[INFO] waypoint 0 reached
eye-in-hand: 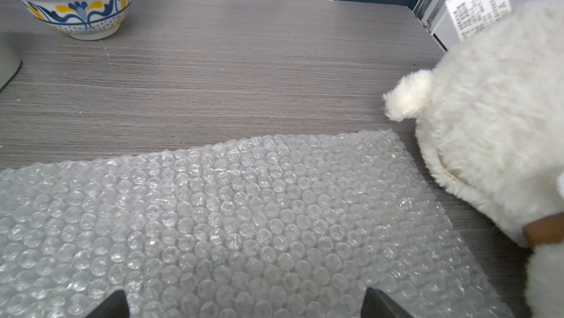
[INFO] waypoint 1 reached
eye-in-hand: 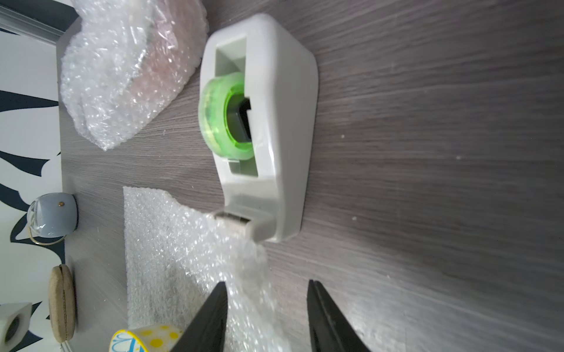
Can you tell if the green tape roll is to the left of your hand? Yes
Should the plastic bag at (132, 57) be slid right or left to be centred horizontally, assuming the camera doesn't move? Right
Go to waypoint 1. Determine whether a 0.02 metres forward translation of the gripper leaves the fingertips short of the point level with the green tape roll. Yes
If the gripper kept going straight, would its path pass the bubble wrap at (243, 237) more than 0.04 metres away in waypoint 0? No
